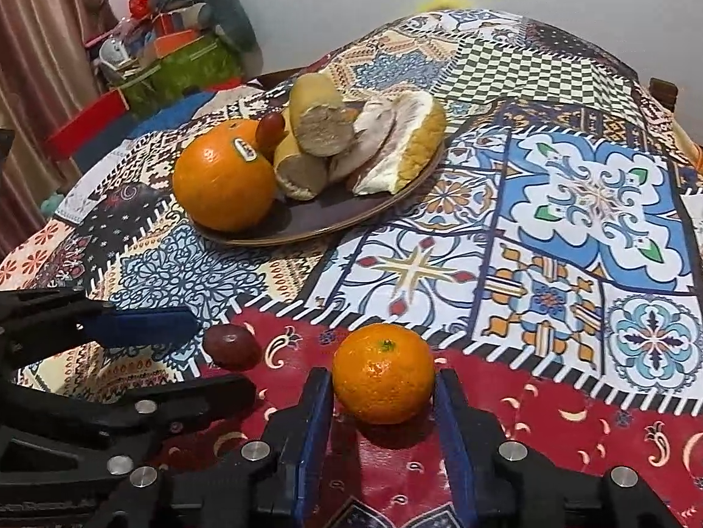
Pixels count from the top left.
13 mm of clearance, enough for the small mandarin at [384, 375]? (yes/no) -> No.
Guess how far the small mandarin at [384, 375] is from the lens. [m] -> 0.111 m.
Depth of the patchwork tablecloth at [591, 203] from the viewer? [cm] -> 21.0 cm.
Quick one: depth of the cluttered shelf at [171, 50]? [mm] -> 1159 mm.
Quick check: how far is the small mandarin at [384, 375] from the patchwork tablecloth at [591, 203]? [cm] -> 18.6 cm.
